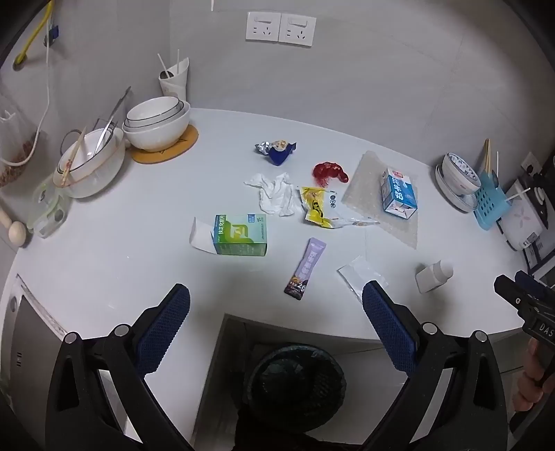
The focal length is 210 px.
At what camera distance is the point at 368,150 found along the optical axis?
0.543 meters

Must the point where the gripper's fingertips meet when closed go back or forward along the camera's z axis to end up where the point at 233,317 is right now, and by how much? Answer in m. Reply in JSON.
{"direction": "forward", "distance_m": 0.138}

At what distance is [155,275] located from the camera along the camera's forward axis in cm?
28.4

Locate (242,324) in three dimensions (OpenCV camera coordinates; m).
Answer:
(-0.045, 0.132, 0.271)

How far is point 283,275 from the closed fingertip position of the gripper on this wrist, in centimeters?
18.3

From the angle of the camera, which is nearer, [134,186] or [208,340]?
[208,340]

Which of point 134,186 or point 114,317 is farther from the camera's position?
point 134,186

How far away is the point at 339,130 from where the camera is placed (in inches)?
22.52

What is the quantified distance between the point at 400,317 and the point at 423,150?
68.5 cm

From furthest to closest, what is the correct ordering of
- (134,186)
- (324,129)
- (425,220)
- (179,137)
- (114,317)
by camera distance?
(324,129) → (179,137) → (425,220) → (134,186) → (114,317)

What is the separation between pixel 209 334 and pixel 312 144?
1.579 feet

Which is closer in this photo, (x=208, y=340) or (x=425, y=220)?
(x=208, y=340)

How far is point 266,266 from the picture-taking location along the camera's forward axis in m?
0.316

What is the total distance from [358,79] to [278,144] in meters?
0.295

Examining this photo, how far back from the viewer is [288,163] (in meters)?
0.457

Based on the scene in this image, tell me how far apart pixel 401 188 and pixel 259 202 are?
0.299m

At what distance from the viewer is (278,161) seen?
0.439 metres

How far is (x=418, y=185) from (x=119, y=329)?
0.648 metres

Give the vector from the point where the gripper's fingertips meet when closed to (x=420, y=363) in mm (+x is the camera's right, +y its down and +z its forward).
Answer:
(47, 9, -84)

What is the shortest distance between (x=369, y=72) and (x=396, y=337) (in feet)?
1.934

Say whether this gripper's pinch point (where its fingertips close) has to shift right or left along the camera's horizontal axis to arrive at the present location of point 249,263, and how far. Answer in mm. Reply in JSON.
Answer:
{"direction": "left", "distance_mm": 39}

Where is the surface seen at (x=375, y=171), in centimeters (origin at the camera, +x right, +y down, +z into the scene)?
(25.3, -14.3, 48.6)

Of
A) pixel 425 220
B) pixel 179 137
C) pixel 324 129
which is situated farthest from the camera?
pixel 324 129

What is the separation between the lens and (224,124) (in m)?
0.535

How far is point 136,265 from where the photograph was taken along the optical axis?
0.286 metres

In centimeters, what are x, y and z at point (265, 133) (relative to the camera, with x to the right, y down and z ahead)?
(-2.6, -25.1, 52.5)

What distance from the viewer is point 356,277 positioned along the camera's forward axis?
318mm
